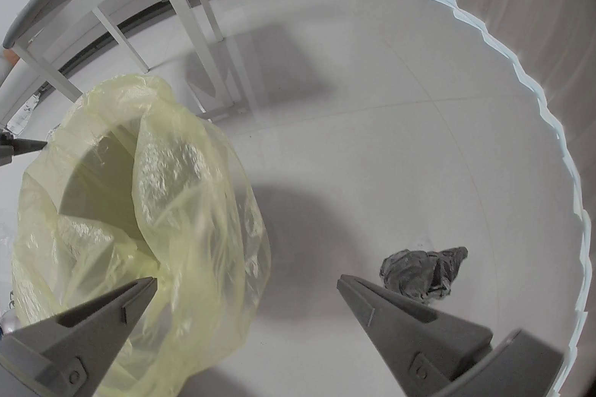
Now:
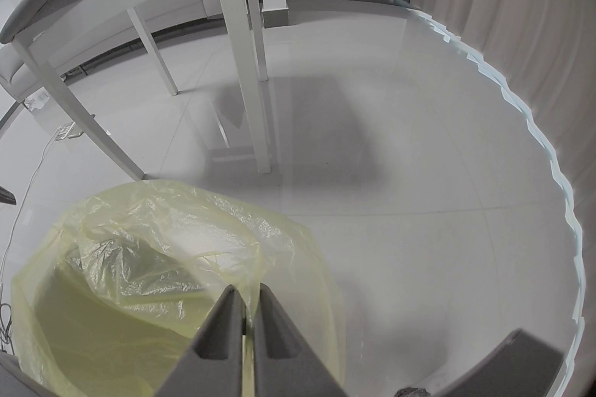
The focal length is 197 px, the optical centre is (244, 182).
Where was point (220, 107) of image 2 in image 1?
[187, 70]
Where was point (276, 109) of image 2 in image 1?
[233, 59]
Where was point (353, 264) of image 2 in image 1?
[311, 154]
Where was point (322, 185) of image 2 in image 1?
[277, 104]
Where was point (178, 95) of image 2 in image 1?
[149, 71]
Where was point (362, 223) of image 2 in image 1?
[313, 123]
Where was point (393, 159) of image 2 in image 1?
[336, 73]
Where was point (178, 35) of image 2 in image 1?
[139, 23]
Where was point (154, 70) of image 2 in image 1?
[126, 57]
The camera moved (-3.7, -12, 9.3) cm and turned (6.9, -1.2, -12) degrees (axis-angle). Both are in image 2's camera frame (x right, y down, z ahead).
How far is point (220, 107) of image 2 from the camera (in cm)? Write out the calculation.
In image 1: (187, 70)
Lens distortion: too large to triangulate
Depth by eye ≈ 57.5 cm
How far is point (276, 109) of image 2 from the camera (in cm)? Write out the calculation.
In image 1: (233, 59)
Lens distortion: too large to triangulate
Depth by eye ≈ 52.1 cm
